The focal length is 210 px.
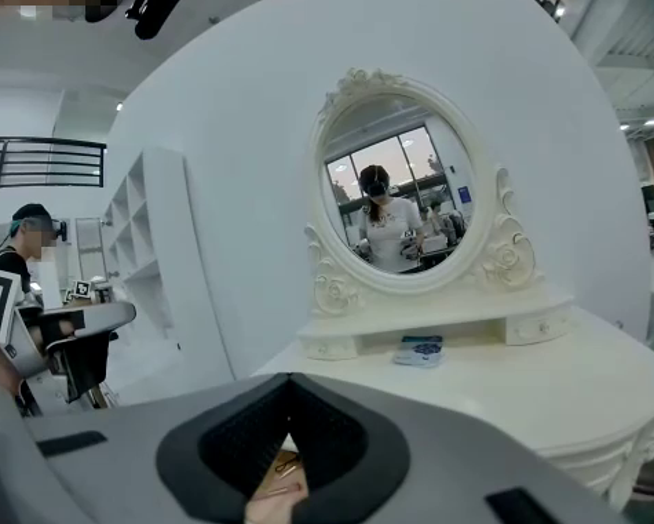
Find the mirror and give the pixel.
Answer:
(395,195)

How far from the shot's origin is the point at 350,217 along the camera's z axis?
674 millimetres

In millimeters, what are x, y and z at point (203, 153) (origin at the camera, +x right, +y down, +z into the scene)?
(-647, -601, 927)

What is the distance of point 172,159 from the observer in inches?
36.63

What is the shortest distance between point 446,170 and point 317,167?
400 millimetres

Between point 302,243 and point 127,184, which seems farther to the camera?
point 127,184

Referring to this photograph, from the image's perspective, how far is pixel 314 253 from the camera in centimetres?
69.7

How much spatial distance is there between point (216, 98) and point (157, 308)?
1528mm

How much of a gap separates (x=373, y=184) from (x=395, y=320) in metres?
0.411

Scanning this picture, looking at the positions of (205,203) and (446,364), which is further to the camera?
(205,203)

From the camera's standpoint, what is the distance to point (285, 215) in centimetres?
77.2

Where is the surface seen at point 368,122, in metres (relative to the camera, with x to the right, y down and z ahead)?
(0.147, -0.450, 0.614)

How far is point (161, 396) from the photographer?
636 millimetres

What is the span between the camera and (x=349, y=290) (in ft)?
2.169

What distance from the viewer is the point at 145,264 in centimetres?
86.8

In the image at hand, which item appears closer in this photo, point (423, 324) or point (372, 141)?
point (423, 324)

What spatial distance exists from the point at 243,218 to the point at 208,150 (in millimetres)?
467

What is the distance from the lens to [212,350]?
94.7 cm
